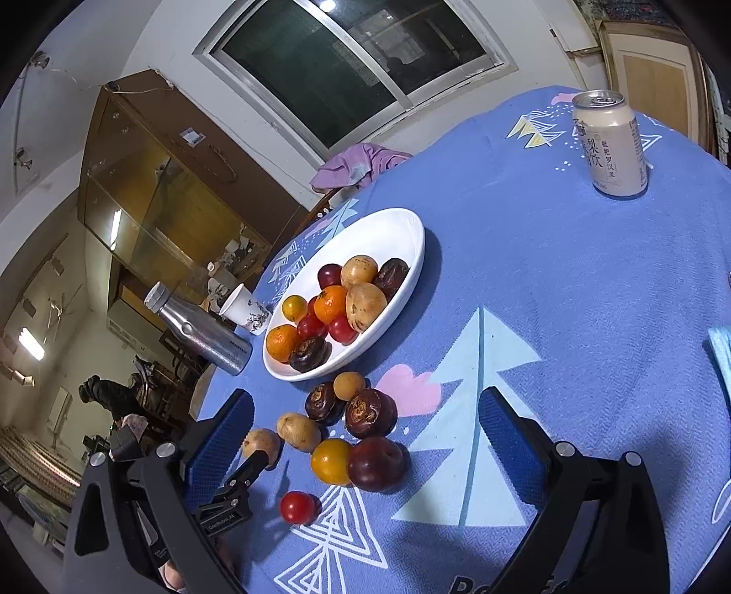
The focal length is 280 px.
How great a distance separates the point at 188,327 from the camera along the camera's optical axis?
0.40 meters

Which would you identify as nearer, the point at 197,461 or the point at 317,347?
the point at 197,461

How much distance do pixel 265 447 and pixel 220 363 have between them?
25.3 cm

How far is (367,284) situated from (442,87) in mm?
1354

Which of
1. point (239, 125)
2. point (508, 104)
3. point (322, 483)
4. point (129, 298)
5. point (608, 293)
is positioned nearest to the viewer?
point (608, 293)

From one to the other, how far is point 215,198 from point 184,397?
9.420 feet

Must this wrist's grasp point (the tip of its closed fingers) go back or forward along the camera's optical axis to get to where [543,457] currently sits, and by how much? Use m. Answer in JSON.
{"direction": "back", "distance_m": 0.066}

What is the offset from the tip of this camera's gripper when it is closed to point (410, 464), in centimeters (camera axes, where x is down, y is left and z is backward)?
(7.0, -2.9, -4.4)

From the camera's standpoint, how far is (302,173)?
139.5 cm

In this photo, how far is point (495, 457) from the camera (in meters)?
0.14

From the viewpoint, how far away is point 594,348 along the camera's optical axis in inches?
5.17

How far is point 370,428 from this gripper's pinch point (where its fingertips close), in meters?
0.08

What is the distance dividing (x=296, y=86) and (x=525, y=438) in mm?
1692

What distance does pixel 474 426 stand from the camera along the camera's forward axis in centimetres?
16.2

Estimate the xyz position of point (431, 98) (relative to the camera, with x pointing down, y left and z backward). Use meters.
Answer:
(-1.041, -0.312, -1.058)

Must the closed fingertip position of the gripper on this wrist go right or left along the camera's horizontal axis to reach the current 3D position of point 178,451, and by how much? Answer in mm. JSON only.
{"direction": "left", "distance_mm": 58}

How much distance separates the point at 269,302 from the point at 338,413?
15.57 inches

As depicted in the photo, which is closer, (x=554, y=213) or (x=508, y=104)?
(x=554, y=213)

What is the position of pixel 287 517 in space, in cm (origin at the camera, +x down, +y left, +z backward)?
(16.9, 6.5, -17.8)

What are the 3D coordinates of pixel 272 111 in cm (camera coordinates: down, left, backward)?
(-109.4, 51.9, -118.9)

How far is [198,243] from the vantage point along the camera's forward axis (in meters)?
1.47

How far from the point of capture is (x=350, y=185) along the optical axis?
1.12 metres

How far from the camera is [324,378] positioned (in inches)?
11.61

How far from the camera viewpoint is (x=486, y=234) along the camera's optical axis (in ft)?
0.85

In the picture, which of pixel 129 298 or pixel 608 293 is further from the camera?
pixel 129 298

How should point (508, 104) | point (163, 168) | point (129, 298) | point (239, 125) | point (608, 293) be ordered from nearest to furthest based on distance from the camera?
point (608, 293), point (508, 104), point (163, 168), point (239, 125), point (129, 298)

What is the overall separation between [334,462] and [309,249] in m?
0.49
